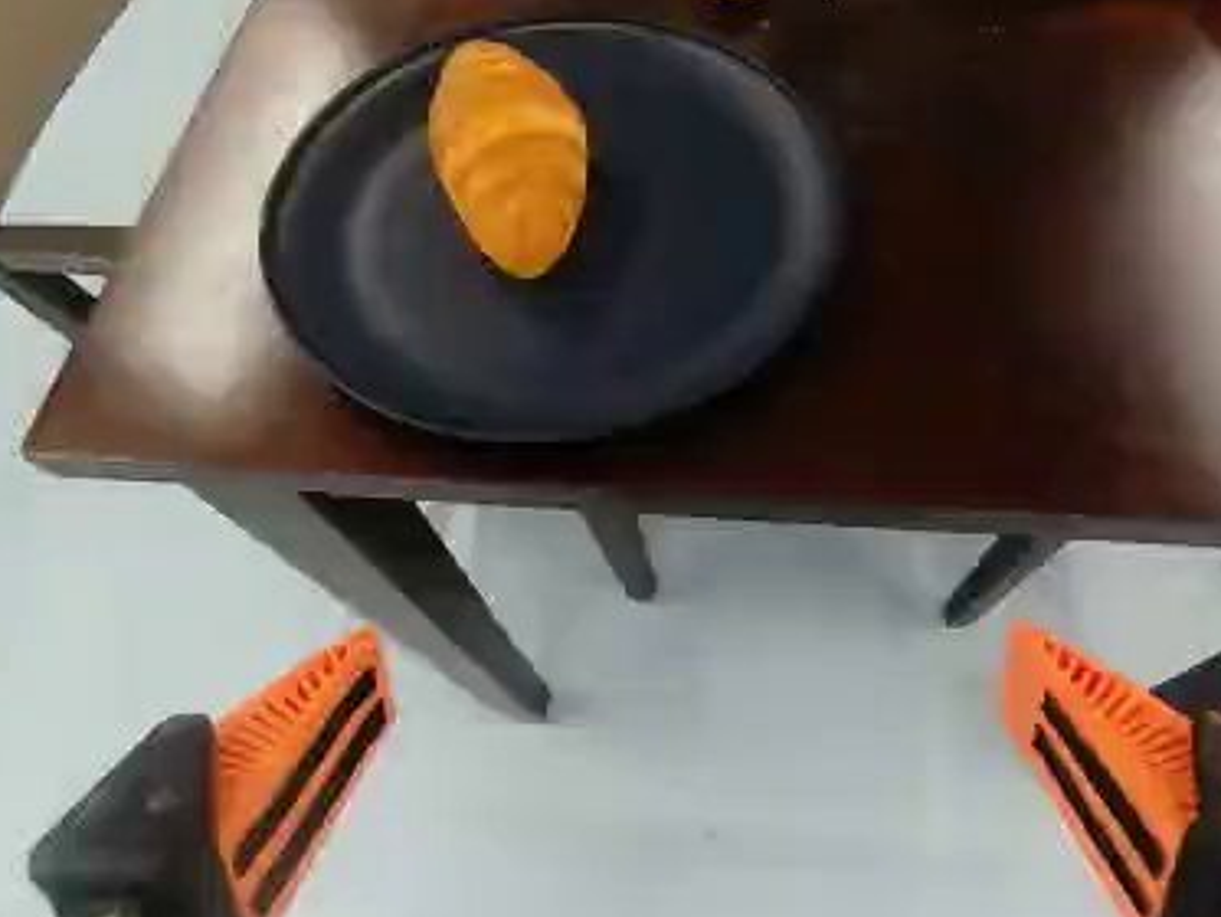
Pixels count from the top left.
Question: Please work out how wide the croissant is. I need it in cm. Number only.
Answer: 6.5

